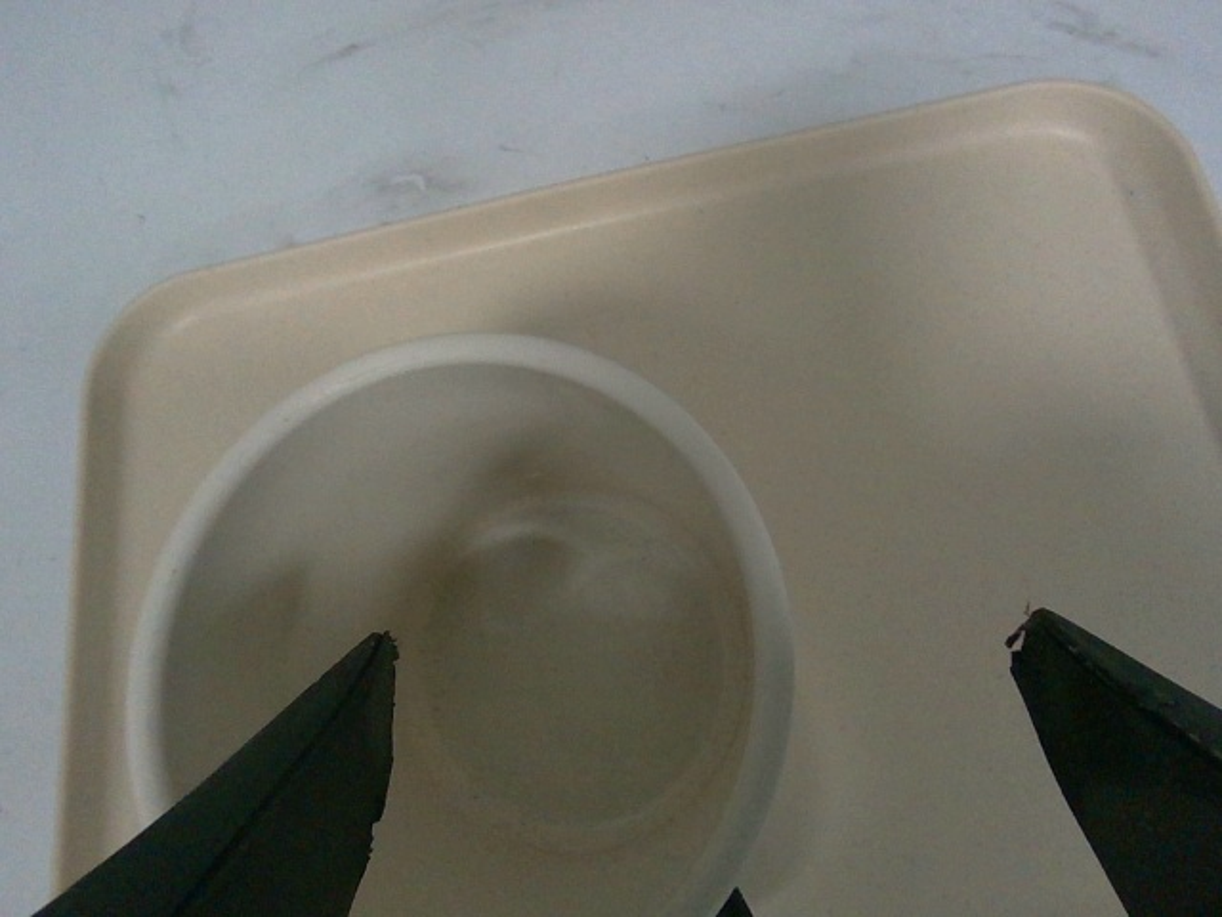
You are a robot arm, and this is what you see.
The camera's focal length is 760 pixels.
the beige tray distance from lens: 0.19 m
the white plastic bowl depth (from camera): 0.18 m
